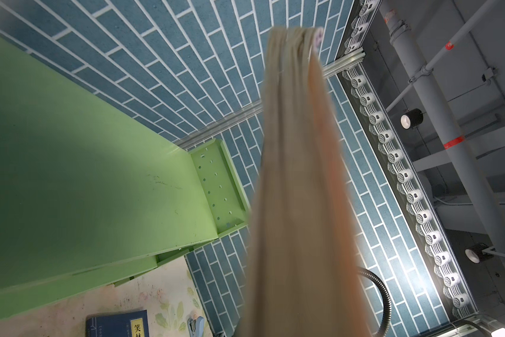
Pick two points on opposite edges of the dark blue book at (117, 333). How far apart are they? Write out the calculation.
True span: about 12.8 cm
Edges: (86, 333), (148, 333)
Apparent span = 148 - 86 = 62 px
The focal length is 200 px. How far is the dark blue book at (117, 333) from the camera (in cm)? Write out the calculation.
Depth = focal length * true span / apparent span = 200 * 12.8 / 62 = 41.3 cm
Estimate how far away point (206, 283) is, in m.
0.821
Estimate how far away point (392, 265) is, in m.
0.757
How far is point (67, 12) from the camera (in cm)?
33.0
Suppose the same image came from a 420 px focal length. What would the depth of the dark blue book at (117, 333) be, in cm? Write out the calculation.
Depth = focal length * true span / apparent span = 420 * 12.8 / 62 = 86.7 cm
